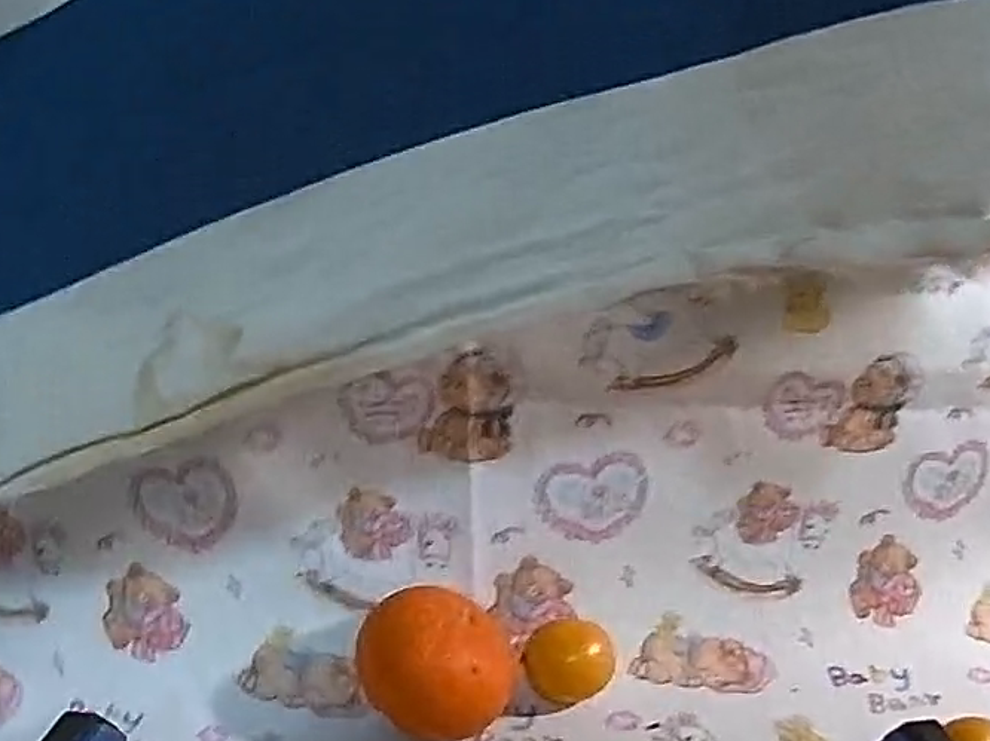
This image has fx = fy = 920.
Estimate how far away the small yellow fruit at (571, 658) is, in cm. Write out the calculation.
Actual size ≈ 3.1 cm
Edges: (526, 681), (613, 638)
Apparent size = sqrt((613 - 526)^2 + (681 - 638)^2) = 97 px
Distance from the camera = focal length * actual size / apparent size = 920 * 3.1 / 97 = 29.4 cm
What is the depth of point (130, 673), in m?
0.295
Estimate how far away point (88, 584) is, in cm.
28.9
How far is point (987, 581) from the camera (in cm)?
32.0
